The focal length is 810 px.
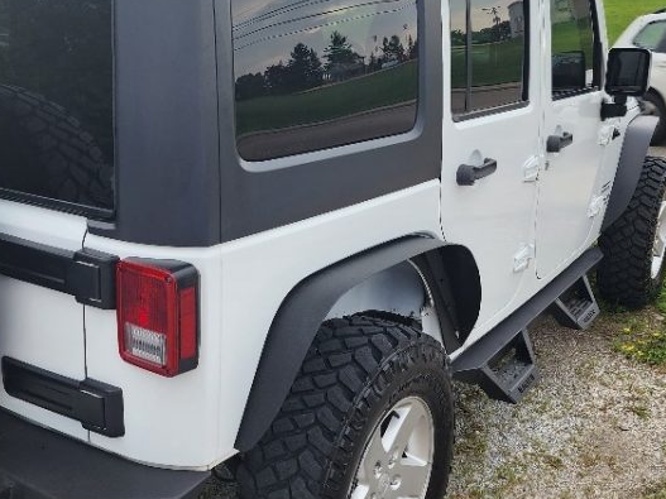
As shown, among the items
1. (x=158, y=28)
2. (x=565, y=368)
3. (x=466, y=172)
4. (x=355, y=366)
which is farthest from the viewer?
(x=565, y=368)

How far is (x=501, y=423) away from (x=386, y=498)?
148 centimetres

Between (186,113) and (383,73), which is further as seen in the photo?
(383,73)

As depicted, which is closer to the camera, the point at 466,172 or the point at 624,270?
the point at 466,172

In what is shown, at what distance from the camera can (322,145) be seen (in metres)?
2.20

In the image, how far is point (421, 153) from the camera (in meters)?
2.63

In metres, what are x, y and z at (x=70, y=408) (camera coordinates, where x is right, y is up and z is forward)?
(-0.68, -0.41, 2.02)

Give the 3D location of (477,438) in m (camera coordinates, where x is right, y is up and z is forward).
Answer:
(0.64, -0.85, 3.66)

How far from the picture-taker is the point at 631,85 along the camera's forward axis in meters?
4.30

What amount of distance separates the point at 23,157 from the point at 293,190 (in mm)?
696

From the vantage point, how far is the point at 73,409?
79.2 inches

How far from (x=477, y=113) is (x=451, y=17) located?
0.39 meters

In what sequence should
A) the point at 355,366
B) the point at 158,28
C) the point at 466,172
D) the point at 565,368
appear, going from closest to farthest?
the point at 158,28 → the point at 355,366 → the point at 466,172 → the point at 565,368

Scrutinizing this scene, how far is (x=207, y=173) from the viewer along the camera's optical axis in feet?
5.86

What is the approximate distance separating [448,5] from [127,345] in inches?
64.2

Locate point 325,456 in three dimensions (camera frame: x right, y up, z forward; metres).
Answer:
(-0.02, -0.54, 2.11)

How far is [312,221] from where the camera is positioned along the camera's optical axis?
7.08ft

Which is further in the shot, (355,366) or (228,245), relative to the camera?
(355,366)

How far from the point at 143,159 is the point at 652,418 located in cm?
308

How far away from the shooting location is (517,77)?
11.1 feet

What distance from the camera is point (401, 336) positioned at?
2355 mm

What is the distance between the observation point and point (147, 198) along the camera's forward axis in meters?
1.79

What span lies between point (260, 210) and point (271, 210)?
0.13ft
